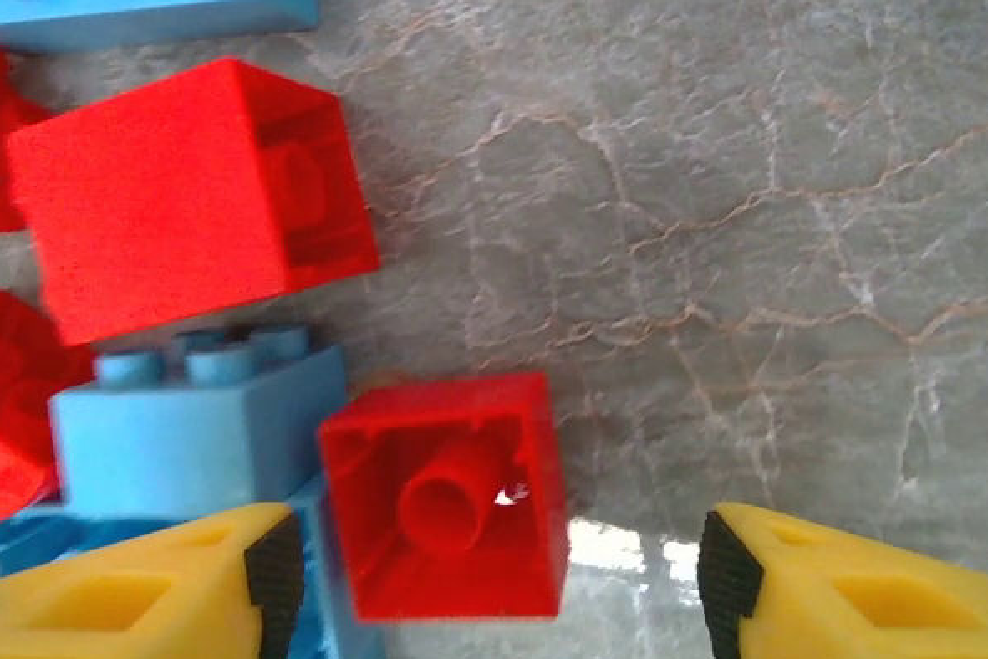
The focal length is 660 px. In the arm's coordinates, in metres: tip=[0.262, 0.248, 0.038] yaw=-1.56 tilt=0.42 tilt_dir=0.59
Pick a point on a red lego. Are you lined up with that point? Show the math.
Red lego: pixel (445, 469)
Going straight down, the gripper lands at: (506, 522)
Gap right in the picture ≈ -0.008 m
Gap up in the picture ≈ 0.008 m
Picture right, in the arm's axes = (cos(yaw), sin(yaw)) = (cos(-1.56), sin(-1.56)) = (0.011, -1.000)
Picture up, in the arm's axes = (-sin(yaw), cos(yaw)) = (1.000, 0.011)
Move = gap right × picture right + gap up × picture up = -0.008 × (0.011, -1.000) + 0.008 × (1.000, 0.011) = (0.008, 0.008) m
New position = tip + move = (0.262, 0.248) + (0.008, 0.008) = (0.270, 0.256) m
Length of the move = √(0.008² + 0.008²) = 0.011 m
Lined up (within 0.02 m)? 0.011 < 0.02, so yes
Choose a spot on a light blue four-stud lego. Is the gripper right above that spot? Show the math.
Light blue four-stud lego: pixel (203, 430)
Going straight down, the gripper lands at: (506, 522)
Gap right in the picture ≈ -0.041 m
Gap up in the picture ≈ 0.015 m
Picture right, in the arm's axes = (cos(yaw), sin(yaw)) = (cos(-1.56), sin(-1.56)) = (0.011, -1.000)
Picture up, in the arm's axes = (-sin(yaw), cos(yaw)) = (1.000, 0.011)
Move = gap right × picture right + gap up × picture up = -0.041 × (0.011, -1.000) + 0.015 × (1.000, 0.011) = (0.015, 0.041) m
New position = tip + move = (0.262, 0.248) + (0.015, 0.041) = (0.277, 0.289) m
Length of the move = √(0.015² + 0.041²) = 0.044 m
Lined up (within 0.02 m)? 0.044 ≥ 0.02, so no
